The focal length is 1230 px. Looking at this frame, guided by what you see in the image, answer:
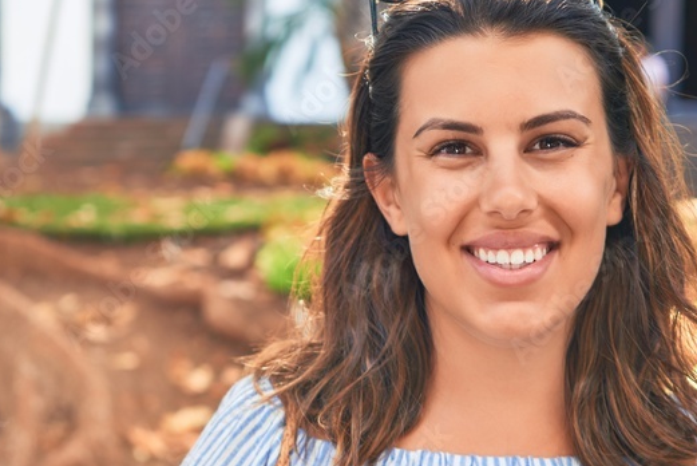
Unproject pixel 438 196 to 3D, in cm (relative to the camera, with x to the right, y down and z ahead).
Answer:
(12, -5, 164)

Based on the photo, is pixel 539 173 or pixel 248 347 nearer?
pixel 539 173

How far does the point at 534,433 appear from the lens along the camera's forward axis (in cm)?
172

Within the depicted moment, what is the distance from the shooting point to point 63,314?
6332 millimetres

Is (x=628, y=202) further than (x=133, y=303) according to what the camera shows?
No

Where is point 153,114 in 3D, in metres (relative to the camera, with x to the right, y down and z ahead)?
(-2.55, -1.55, 16.01)

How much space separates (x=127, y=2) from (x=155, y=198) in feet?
25.1

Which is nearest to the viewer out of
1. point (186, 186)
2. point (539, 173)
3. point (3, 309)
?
point (539, 173)

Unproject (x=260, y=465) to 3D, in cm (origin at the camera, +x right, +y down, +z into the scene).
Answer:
(-12, 31, 164)

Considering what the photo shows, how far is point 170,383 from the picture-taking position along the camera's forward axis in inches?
233

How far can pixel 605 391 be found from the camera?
1772 millimetres

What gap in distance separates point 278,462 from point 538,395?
0.38 m

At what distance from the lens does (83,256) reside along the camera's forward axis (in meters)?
7.00

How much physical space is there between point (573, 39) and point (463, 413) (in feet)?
1.74

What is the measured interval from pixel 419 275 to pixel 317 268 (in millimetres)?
273

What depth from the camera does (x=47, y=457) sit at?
16.4 ft

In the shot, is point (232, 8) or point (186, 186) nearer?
point (186, 186)

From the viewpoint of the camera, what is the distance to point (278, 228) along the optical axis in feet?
24.9

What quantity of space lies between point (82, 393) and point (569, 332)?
12.7 ft

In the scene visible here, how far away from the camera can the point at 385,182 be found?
1770 mm

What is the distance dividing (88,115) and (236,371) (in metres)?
10.2

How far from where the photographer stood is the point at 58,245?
713cm

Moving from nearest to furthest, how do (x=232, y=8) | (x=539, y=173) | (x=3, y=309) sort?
(x=539, y=173)
(x=3, y=309)
(x=232, y=8)
